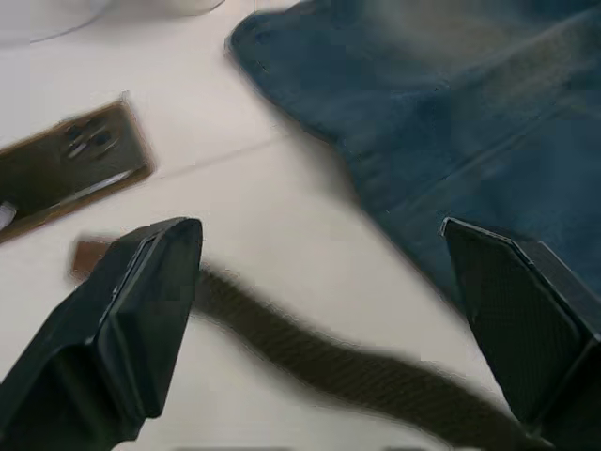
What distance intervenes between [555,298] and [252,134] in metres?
0.214

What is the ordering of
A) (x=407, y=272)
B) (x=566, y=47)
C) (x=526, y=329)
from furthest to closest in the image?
(x=566, y=47) > (x=407, y=272) > (x=526, y=329)

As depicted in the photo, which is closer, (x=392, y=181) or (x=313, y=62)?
(x=392, y=181)

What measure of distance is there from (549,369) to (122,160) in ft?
0.822

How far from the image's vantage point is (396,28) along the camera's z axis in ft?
0.900

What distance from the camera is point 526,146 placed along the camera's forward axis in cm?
20.8

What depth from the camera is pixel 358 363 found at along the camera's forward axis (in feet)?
0.541

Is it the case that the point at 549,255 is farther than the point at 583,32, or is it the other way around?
the point at 583,32

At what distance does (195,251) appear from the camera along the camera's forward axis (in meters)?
0.098

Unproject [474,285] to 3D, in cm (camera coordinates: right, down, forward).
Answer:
(4.2, 1.4, 8.6)

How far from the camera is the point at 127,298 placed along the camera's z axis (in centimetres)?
6.1

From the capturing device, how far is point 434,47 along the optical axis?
257mm

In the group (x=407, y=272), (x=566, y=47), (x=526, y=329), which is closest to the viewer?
(x=526, y=329)

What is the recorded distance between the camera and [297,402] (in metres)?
0.159

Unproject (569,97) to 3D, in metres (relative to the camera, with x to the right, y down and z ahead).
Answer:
(0.167, -0.077, 0.221)

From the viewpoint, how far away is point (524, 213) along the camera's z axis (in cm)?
19.0

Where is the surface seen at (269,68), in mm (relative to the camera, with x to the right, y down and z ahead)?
(-20, -117, 278)

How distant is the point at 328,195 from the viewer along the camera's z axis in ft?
0.709

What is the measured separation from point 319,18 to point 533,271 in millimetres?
284

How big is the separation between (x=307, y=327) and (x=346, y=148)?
108 millimetres

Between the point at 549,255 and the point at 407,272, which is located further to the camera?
the point at 407,272

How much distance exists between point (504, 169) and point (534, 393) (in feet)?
0.548

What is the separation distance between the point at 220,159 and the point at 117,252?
0.580 feet
